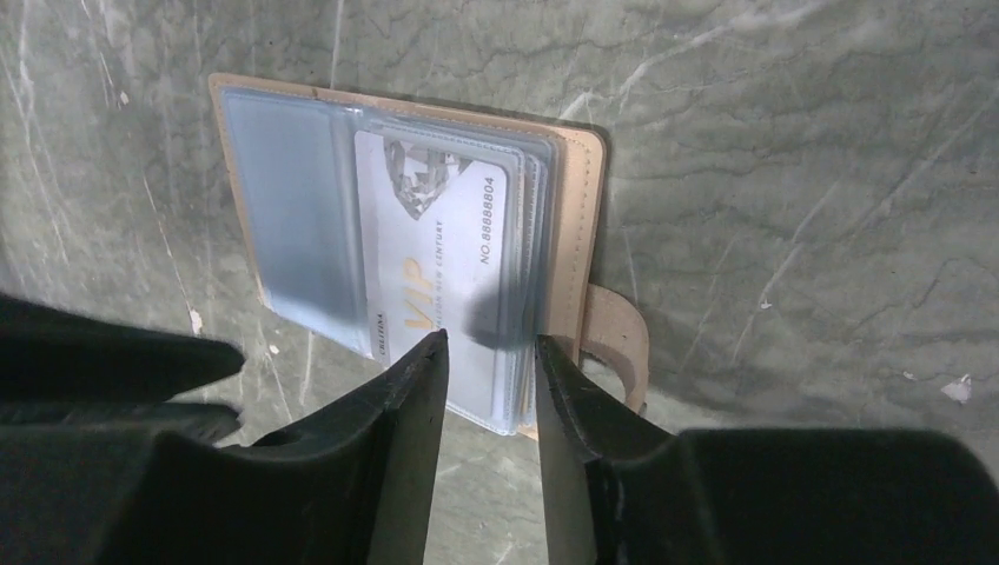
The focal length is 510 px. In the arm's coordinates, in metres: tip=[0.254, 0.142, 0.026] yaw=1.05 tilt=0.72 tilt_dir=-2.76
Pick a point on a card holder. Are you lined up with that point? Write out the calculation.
Card holder: pixel (358, 167)
Spot straight below the gripper: (498, 337)
Offset right in the picture ≈ -0.053 m
Offset up in the picture ≈ 0.044 m
Picture right, in the arm's axes = (cos(yaw), sin(yaw)) = (cos(1.05), sin(1.05)) = (0.498, 0.867)
Picture up, in the arm's axes = (-sin(yaw), cos(yaw)) = (-0.867, 0.498)
Move = offset right × picture right + offset up × picture up = -0.053 × (0.498, 0.867) + 0.044 × (-0.867, 0.498) = (-0.065, -0.024) m
Target = tip + move = (0.254, 0.142) + (-0.065, -0.024) = (0.189, 0.118) m
Distance to move = √((-0.065)² + (-0.024)²) = 0.069 m
Lined up (within 0.02 m)? 0.069 ≥ 0.02, so no
